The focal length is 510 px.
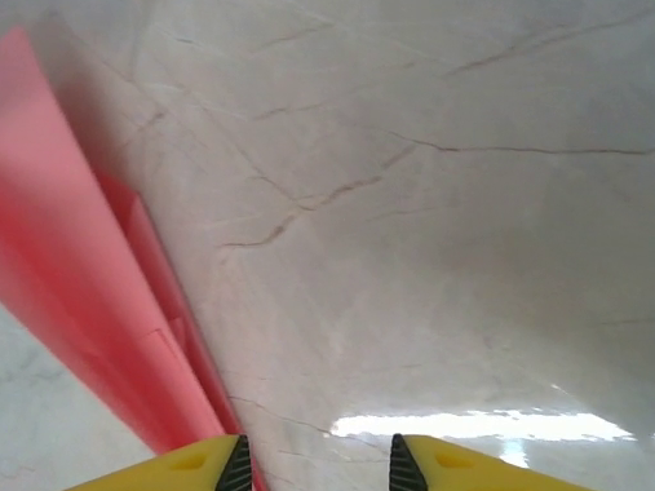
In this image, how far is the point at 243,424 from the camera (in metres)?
0.163

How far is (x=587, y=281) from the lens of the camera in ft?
0.351

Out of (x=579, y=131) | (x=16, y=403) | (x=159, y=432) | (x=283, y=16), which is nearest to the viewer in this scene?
(x=579, y=131)

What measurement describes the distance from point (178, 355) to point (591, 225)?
125 mm

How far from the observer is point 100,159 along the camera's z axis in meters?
0.173

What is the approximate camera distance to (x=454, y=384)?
12.5 centimetres

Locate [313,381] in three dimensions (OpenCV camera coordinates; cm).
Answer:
(-0.4, 4.0, 14.6)

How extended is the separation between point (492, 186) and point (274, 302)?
6.9 centimetres

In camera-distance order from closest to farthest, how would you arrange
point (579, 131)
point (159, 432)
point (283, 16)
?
point (579, 131) → point (283, 16) → point (159, 432)

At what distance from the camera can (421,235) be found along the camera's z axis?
0.123m

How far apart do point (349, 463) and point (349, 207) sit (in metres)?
0.074

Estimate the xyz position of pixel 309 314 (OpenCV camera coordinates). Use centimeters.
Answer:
(-0.5, 2.0, 14.2)

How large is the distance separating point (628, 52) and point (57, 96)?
0.566ft

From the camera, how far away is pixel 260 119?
0.457ft

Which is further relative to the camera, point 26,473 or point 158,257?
point 26,473

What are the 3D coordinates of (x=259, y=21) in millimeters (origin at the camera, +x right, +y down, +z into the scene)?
(-18, -58, 134)

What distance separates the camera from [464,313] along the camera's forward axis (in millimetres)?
121

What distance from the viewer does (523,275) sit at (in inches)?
4.45

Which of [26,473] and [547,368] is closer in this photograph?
[547,368]

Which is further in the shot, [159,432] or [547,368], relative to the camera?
[159,432]

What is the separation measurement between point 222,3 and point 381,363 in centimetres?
10.6

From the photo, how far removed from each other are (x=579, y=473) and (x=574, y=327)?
3.5 centimetres

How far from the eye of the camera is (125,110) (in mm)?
163
